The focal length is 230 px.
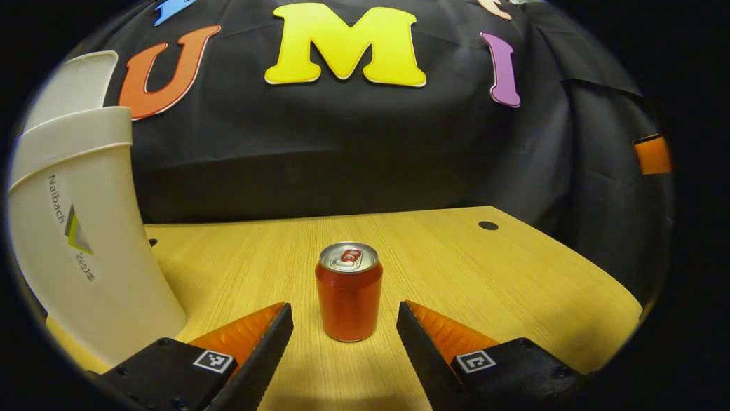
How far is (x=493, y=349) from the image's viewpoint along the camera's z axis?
67 mm

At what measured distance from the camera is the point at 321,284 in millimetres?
170

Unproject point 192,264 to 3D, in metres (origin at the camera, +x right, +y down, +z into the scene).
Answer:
(-0.308, 0.116, 0.302)

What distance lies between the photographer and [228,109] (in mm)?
362

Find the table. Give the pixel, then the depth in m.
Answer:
(505,276), 0.306 m

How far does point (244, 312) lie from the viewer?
21.8 cm

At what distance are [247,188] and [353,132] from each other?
27.0cm

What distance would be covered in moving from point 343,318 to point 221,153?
42.6 cm

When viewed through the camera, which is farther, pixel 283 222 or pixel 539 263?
pixel 283 222

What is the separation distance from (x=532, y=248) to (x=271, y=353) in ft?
1.757

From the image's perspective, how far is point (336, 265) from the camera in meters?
0.169

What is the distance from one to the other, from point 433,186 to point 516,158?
0.324m

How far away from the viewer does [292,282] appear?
11.49 inches

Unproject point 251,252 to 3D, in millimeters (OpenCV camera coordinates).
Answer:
(-210, 96, 370)

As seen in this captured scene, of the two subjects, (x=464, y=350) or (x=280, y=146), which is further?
(x=280, y=146)

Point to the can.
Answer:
[349, 292]

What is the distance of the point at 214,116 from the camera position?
0.358 metres

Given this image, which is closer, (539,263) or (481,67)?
(539,263)

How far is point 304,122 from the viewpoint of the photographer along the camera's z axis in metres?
0.415
